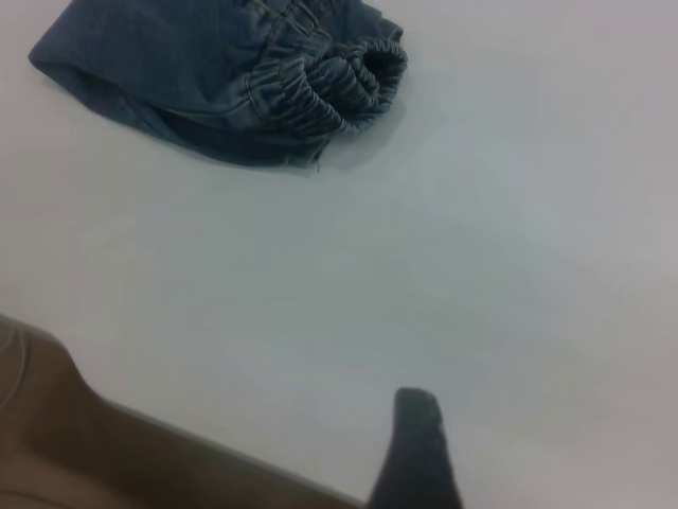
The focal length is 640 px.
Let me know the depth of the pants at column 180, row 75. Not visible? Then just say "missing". 47.6 centimetres from the camera.
